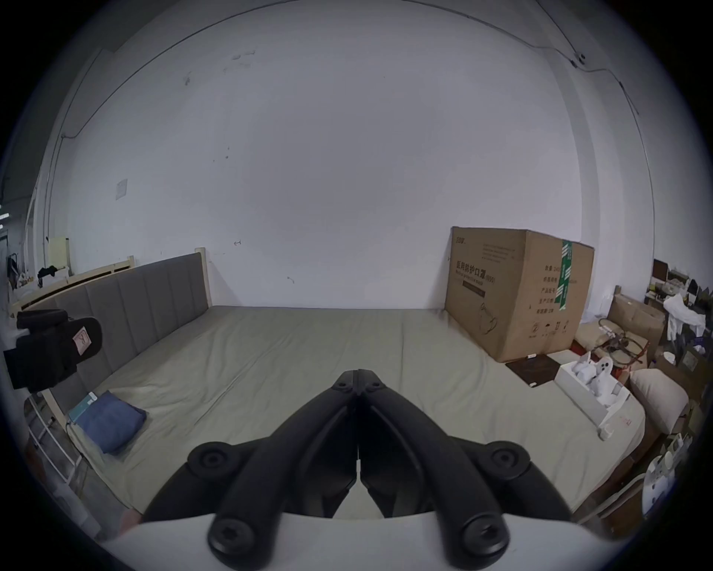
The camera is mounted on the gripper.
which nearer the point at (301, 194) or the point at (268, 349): the point at (268, 349)
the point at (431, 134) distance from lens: 38 in
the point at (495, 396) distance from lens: 19 in
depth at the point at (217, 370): 23 in
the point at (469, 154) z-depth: 38 in
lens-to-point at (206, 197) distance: 40 in
